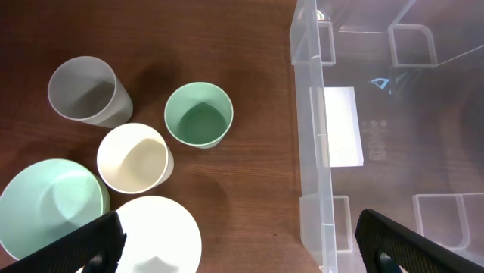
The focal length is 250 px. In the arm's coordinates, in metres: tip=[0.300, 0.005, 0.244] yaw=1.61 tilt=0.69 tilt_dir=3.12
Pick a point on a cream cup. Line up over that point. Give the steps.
Cream cup: at (134, 158)
Going straight down, the gripper lands at: (232, 203)
Error right in the image: about -0.137 m
Error up in the image: about 0.058 m
Image right, in the arm's axes = (cos(yaw), sin(yaw)) = (cos(1.61), sin(1.61)) = (-0.039, 0.999)
Image up, in the arm's axes = (-sin(yaw), cos(yaw)) = (-0.999, -0.039)
Move = error right * image right + error up * image up = -0.137 * (-0.039, 0.999) + 0.058 * (-0.999, -0.039) = (-0.053, -0.139) m
Target = tip + move = (0.300, 0.005) + (-0.053, -0.139) = (0.247, -0.134) m
Length of the move = sqrt((-0.053)^2 + (-0.139)^2) = 0.149 m
Lined up before the move (within 0.02 m)? 0.149 >= 0.02, so no
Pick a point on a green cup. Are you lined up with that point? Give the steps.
Green cup: at (198, 116)
Going straight down, the gripper lands at: (232, 203)
Error right in the image: about -0.052 m
Error up in the image: about 0.124 m
Image right, in the arm's axes = (cos(yaw), sin(yaw)) = (cos(1.61), sin(1.61)) = (-0.039, 0.999)
Image up, in the arm's axes = (-sin(yaw), cos(yaw)) = (-0.999, -0.039)
Move = error right * image right + error up * image up = -0.052 * (-0.039, 0.999) + 0.124 * (-0.999, -0.039) = (-0.122, -0.057) m
Target = tip + move = (0.300, 0.005) + (-0.122, -0.057) = (0.178, -0.052) m
Length of the move = sqrt((-0.122)^2 + (-0.057)^2) = 0.135 m
Lined up (within 0.02 m)? 0.135 >= 0.02, so no
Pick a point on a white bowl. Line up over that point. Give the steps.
White bowl: at (155, 235)
Going straight down, the gripper lands at: (232, 203)
Error right in the image: about -0.102 m
Error up in the image: about -0.043 m
Image right, in the arm's axes = (cos(yaw), sin(yaw)) = (cos(1.61), sin(1.61)) = (-0.039, 0.999)
Image up, in the arm's axes = (-sin(yaw), cos(yaw)) = (-0.999, -0.039)
Move = error right * image right + error up * image up = -0.102 * (-0.039, 0.999) + (-0.043) * (-0.999, -0.039) = (0.047, -0.100) m
Target = tip + move = (0.300, 0.005) + (0.047, -0.100) = (0.347, -0.095) m
Length of the move = sqrt(0.047^2 + (-0.100)^2) = 0.110 m
Lined up before the move (within 0.02 m)? 0.110 >= 0.02, so no
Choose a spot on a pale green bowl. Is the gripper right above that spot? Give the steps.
Pale green bowl: at (49, 208)
Going straight down, the gripper lands at: (232, 203)
Error right in the image: about -0.245 m
Error up in the image: about -0.010 m
Image right, in the arm's axes = (cos(yaw), sin(yaw)) = (cos(1.61), sin(1.61)) = (-0.039, 0.999)
Image up, in the arm's axes = (-sin(yaw), cos(yaw)) = (-0.999, -0.039)
Move = error right * image right + error up * image up = -0.245 * (-0.039, 0.999) + (-0.010) * (-0.999, -0.039) = (0.020, -0.244) m
Target = tip + move = (0.300, 0.005) + (0.020, -0.244) = (0.320, -0.239) m
Length of the move = sqrt(0.020^2 + (-0.244)^2) = 0.245 m
Lined up (within 0.02 m)? 0.245 >= 0.02, so no
